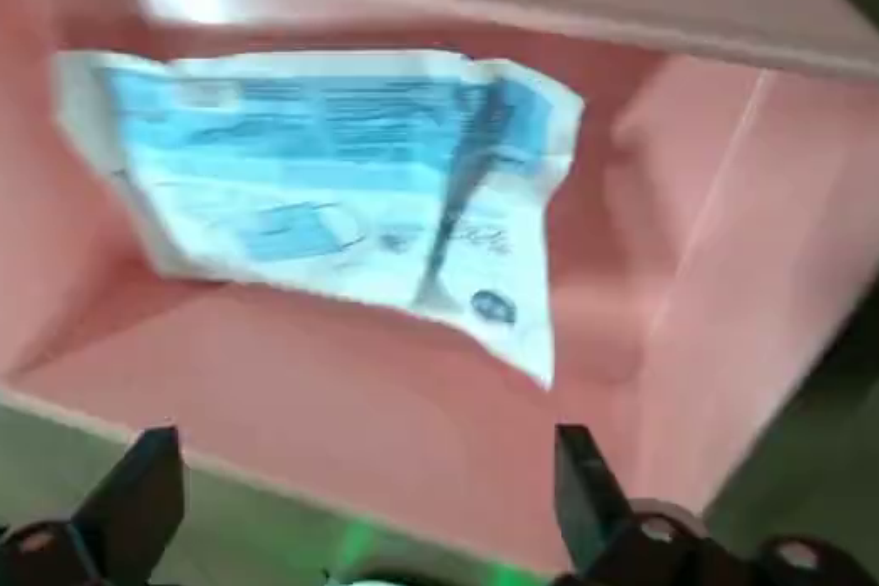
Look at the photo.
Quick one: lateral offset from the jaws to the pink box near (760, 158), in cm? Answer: Laterally, the pink box near (760, 158) lies away from the gripper tips by 12.4 centimeters to the right.
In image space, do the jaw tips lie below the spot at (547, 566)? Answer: No.
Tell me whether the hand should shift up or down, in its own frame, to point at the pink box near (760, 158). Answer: In the gripper's frame, the vertical direction toward the pink box near (760, 158) is up.
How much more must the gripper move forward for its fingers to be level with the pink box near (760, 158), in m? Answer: In the pointing direction, the distance still to close between the jaws and the pink box near (760, 158) is 0.065 meters.
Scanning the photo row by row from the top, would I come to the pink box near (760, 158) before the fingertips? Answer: Yes.
